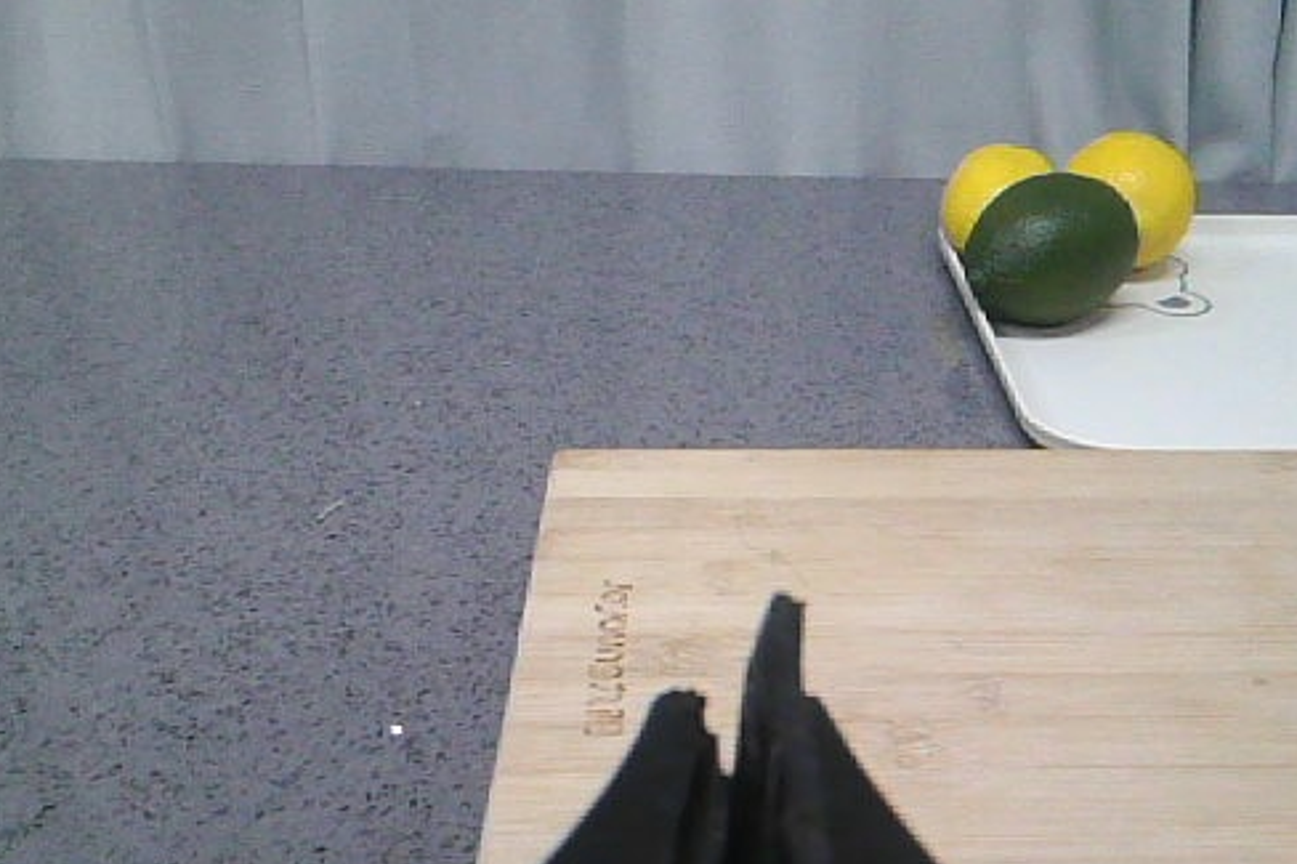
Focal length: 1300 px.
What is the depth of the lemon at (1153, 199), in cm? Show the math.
Real span ≈ 6.4 cm
Opposite edges: (1106, 134), (1182, 240)
Span in pixels = √((1182 - 1106)² + (240 - 134)²) = 130 px
Distance = focal length × real span / span in pixels = 1300 × 6.4 / 130 = 64.0 cm
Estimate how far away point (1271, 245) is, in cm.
70.6
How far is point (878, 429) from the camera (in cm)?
51.6
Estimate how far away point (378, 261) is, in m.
0.66
